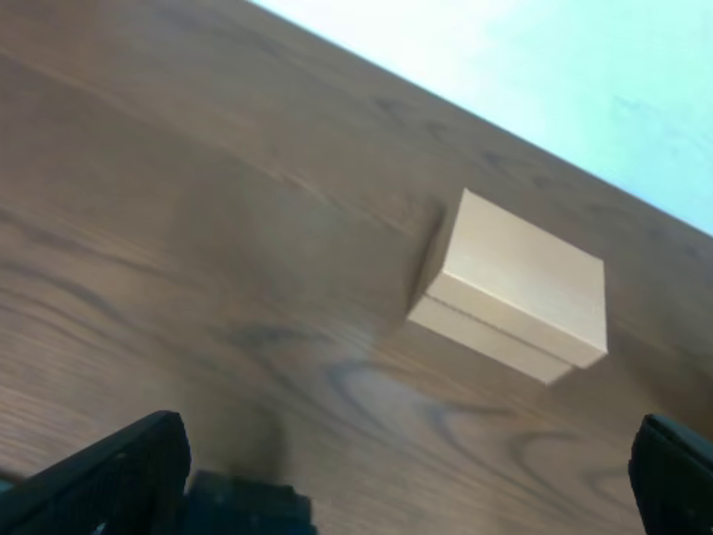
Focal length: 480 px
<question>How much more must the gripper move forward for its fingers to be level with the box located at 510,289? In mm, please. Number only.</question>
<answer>366</answer>
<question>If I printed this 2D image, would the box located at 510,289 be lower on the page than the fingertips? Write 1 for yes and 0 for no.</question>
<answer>0</answer>
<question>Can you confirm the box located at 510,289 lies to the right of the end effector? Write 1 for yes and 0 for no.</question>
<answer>1</answer>
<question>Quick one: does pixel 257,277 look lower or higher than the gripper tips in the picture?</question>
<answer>higher</answer>
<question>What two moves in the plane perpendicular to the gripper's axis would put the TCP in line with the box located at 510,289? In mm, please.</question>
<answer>right: 106, then down: 166</answer>
